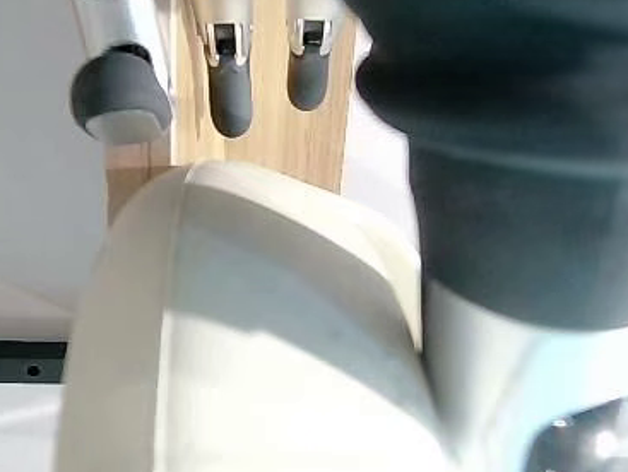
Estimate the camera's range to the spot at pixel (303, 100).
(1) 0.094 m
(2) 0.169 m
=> 2
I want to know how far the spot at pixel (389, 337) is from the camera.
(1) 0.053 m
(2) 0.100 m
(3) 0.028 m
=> 2
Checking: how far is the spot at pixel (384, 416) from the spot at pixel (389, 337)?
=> 0.015 m
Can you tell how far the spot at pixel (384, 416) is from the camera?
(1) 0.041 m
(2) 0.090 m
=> 2
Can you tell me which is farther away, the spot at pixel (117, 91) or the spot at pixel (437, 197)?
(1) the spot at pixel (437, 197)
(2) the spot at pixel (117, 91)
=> 2
